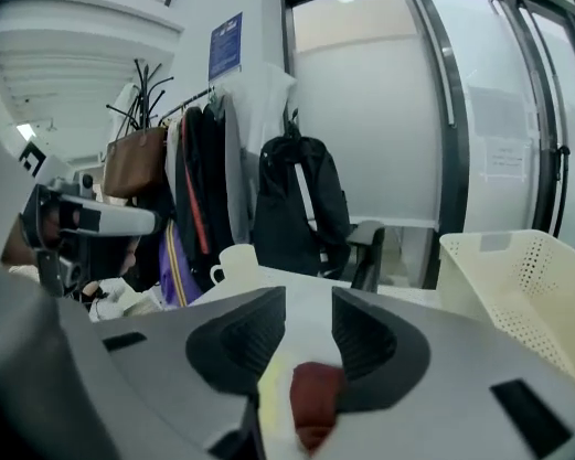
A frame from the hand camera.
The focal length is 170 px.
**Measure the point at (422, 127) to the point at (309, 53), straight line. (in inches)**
Roughly 35.7 in.

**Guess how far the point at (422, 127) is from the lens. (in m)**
Roughly 0.649 m.

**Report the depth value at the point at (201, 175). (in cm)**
Roughly 62.7 cm.

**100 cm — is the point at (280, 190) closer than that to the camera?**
Yes.

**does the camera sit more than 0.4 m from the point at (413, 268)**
Yes.

